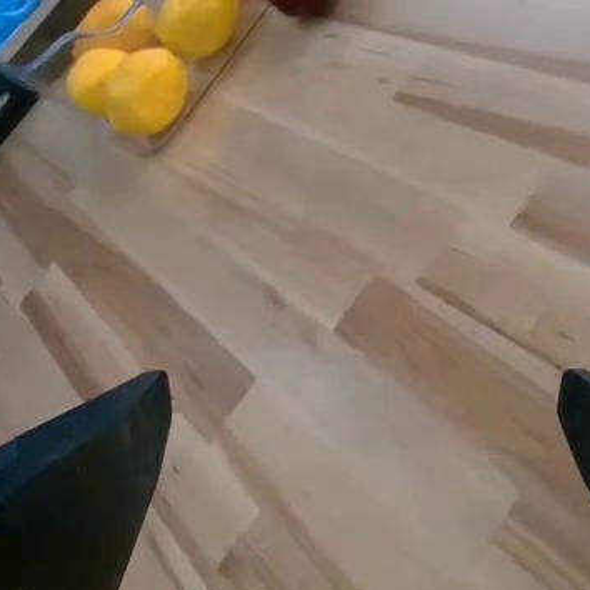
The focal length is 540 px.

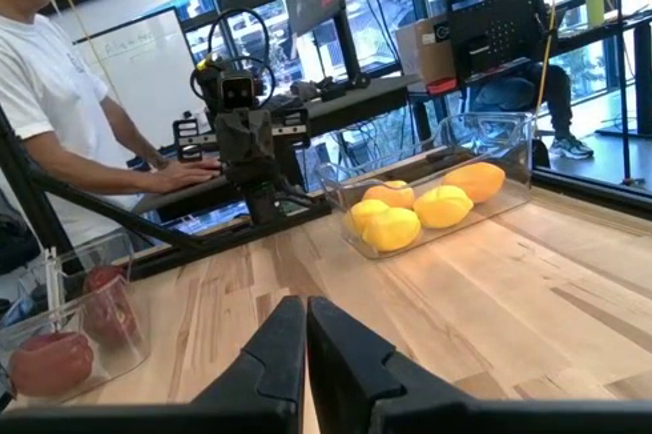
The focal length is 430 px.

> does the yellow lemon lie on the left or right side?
right
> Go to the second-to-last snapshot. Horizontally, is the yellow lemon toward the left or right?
left
